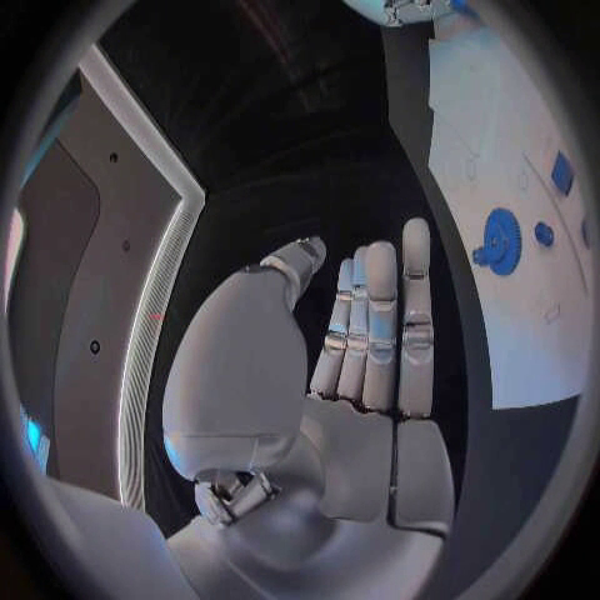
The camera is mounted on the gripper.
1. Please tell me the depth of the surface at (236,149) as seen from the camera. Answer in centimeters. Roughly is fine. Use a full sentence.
The camera sees the surface at (236,149) at a depth of 107 centimeters.
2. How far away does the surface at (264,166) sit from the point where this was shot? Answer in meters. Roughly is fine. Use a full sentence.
From where the picture was taken, the surface at (264,166) is about 1.10 meters away.
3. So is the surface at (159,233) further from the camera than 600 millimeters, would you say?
yes
